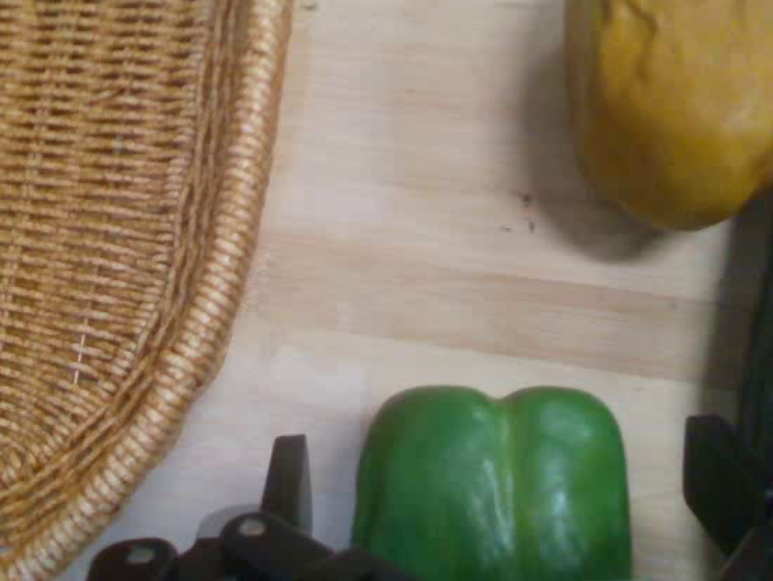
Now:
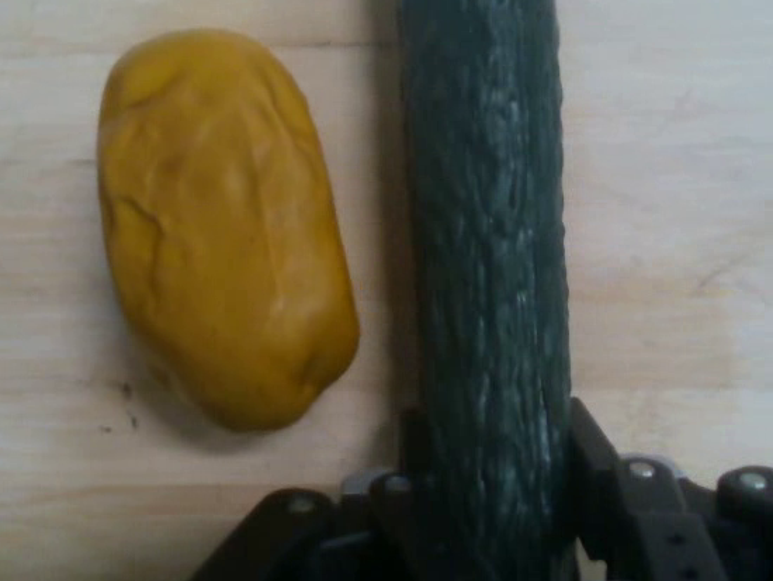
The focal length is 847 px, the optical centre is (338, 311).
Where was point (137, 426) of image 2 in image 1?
[533, 230]
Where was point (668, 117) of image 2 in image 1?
out of view
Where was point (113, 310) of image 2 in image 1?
[521, 130]
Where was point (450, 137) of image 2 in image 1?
out of view
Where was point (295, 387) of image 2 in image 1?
[748, 175]
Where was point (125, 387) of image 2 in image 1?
[526, 197]
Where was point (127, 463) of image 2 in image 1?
[522, 258]
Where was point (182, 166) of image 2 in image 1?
out of view
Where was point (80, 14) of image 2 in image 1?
out of view
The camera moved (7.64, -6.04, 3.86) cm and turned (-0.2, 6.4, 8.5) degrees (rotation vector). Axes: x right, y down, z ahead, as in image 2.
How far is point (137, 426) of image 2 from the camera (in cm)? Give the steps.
In image 1: (533, 230)
Lens distortion: small
Corrected for the turn = (533, 230) rotated by (0.2, -6.4, -8.5) degrees = (422, 208)
Parallax in x = 422 − 137 = 285 px
Pixels from centre = 422 − 338 = 84 px
Depth = (focal length × move right − pixels from centre × move ahead) ÷ parallax = (847 × 7.64 − 84 × 3.86) ÷ 285 = (6471.08 − 324.24) ÷ 285 = 6146.84 ÷ 285 = 21.6 cm
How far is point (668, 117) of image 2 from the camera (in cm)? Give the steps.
In image 1: out of view, so can't triangulate
Depth ≈ 22.1 cm
